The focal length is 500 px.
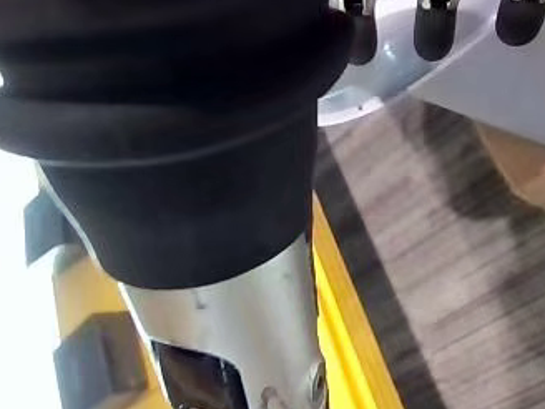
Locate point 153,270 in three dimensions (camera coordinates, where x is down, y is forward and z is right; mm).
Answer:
(8, 70, -15)

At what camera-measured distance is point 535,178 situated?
0.412 meters

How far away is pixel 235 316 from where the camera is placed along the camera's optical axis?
7.6 cm

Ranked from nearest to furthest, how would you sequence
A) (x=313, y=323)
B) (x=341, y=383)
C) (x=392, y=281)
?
(x=313, y=323) → (x=341, y=383) → (x=392, y=281)

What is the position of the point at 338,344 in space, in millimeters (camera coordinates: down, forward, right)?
(144, 526, 69)

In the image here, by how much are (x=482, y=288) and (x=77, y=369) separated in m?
0.520

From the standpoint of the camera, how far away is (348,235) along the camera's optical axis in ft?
2.423

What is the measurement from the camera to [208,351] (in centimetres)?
7.8

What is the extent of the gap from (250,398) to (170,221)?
3.5cm

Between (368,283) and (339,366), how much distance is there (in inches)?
8.75

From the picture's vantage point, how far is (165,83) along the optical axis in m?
0.054

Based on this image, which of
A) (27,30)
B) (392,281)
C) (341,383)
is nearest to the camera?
(27,30)

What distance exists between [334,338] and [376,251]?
204 millimetres

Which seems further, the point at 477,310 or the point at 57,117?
the point at 477,310

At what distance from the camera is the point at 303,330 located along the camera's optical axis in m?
0.083

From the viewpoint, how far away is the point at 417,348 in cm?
64.6

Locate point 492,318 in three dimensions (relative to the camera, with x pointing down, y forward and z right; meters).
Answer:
(0.139, 0.587, 0.266)

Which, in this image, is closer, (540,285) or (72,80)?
(72,80)

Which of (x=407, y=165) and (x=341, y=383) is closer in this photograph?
(x=341, y=383)

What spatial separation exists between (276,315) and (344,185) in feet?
2.246

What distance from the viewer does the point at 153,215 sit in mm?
64

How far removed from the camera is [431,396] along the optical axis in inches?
24.62
